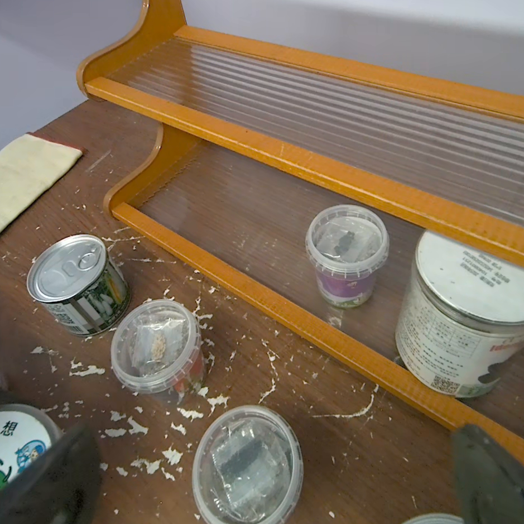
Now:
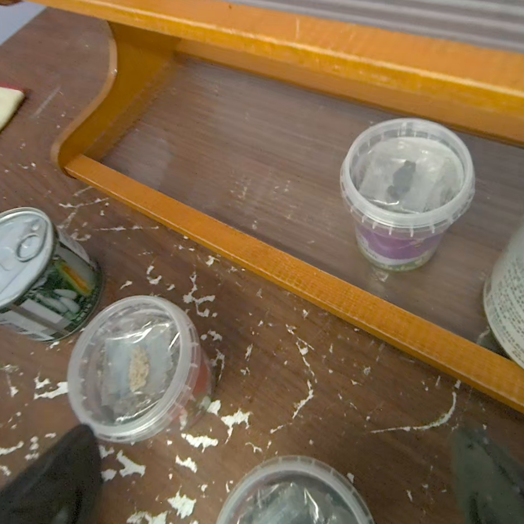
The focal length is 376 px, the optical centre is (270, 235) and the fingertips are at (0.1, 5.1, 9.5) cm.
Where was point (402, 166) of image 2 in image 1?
[346, 234]
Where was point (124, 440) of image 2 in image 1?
[145, 389]
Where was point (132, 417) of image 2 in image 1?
[152, 375]
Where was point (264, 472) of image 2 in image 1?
[234, 411]
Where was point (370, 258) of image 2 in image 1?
[325, 296]
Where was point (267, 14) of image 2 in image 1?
[267, 139]
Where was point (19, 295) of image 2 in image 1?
[78, 293]
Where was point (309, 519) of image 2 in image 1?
[260, 441]
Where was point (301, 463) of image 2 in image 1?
[258, 408]
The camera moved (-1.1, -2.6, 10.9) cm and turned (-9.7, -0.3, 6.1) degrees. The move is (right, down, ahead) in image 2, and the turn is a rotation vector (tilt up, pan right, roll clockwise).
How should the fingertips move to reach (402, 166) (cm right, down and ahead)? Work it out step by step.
In image 1: (346, 234)
Lens distortion: small
Corrected for the turn = (346, 234) rotated by (9.7, 0.3, -6.1) degrees = (345, 161)
Shift in x = 345 − 402 = -57 px
Pixels from centre = 345 − 270 = 75 px
Depth = (focal length × move right − pixels from centre × move ahead) / shift = (376 × (-1.1) − 75 × 10.9) / (-57) = (-413.6 − 817.5) / (-57) = -1231.1 / (-57) = 21.6 cm
Right of the camera ≈ 7.5 cm
Down from the camera ≈ -3.7 cm
Offset = (right, down, depth) − fingertips = (7.5, -3.7, 21.6) − (0.1, 5.1, 9.5) = (7.4, -8.8, 12.1) cm
Would closing now pinch that exact spot? no
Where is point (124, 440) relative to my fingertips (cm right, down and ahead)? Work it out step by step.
In image 1: (145, 389)
Lens distortion: small
Corrected for the turn = (145, 389) rotated by (9.7, 0.3, -6.1) degrees = (167, 330)
Shift in y = 330 − 440 = -110 px
Pixels from centre = 330 − 235 = 95 px
Depth = (focal length × move down − pixels from centre × move ahead) / shift = (376 × (-2.6) − 95 × 10.9) / (-110) = (-977.6 − 1035.5) / (-110) = -2013.1 / (-110) = 18.3 cm
Right of the camera ≈ -7.2 cm
Down from the camera ≈ 9.3 cm
Offset = (right, down, depth) − fingertips = (-7.2, 9.3, 18.3) − (0.1, 5.1, 9.5) = (-7.3, 4.2, 8.8) cm
Would closing now pinch that exact spot? no
